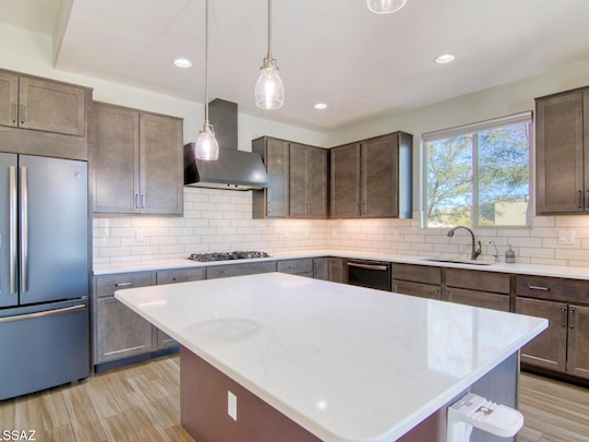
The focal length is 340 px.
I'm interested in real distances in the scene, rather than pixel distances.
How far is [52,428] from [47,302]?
89cm

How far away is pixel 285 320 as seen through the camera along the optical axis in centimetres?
140

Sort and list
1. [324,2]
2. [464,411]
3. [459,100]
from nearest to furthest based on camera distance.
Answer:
[464,411]
[324,2]
[459,100]

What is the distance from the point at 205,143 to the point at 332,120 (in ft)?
9.64

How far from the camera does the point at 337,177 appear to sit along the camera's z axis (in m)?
4.82

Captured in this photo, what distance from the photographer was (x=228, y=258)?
377 cm

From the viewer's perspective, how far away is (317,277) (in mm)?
4434

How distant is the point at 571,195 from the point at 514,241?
27.9 inches

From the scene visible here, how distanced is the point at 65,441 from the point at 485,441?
7.43ft

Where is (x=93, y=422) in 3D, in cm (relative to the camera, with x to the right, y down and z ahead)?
(-132, 132, 223)

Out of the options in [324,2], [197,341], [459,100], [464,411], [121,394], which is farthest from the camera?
[459,100]

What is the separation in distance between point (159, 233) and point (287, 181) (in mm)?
1710

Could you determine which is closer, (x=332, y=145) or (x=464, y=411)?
(x=464, y=411)

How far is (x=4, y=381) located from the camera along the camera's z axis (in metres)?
2.42

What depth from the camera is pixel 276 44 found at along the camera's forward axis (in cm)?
261

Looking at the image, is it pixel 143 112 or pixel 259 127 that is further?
pixel 259 127

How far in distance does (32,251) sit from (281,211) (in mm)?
2661

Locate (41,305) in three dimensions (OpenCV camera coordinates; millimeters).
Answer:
(-1904, 632, 2568)

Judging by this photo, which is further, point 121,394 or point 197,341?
point 121,394

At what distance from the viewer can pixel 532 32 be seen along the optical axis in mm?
2504

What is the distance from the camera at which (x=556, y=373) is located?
9.29 ft

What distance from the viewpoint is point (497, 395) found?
4.43 feet

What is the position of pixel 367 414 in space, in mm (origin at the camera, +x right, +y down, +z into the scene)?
(147, 393, 702)
